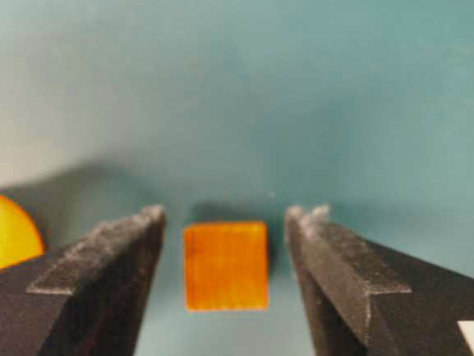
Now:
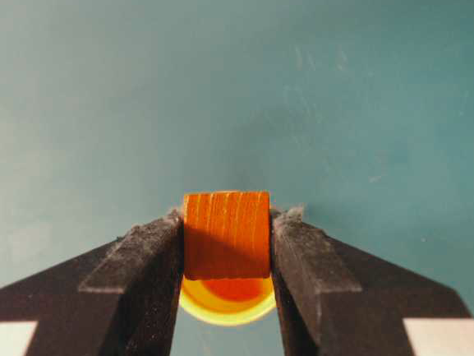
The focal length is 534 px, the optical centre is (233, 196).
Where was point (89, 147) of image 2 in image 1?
out of view
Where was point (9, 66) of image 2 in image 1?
out of view
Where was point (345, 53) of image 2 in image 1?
out of view
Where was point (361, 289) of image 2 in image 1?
on the gripper
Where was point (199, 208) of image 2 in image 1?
moved
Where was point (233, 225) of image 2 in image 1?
moved
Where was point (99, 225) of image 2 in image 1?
out of view
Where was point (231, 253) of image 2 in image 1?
moved
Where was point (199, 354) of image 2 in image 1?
out of view
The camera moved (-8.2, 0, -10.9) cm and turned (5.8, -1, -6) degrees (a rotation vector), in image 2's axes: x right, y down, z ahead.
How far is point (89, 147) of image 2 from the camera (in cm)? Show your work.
In image 1: out of view, so can't triangulate
Estimated depth ≈ 29.3 cm
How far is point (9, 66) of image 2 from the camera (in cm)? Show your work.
In image 1: out of view, so can't triangulate
Estimated depth ≈ 29.8 cm
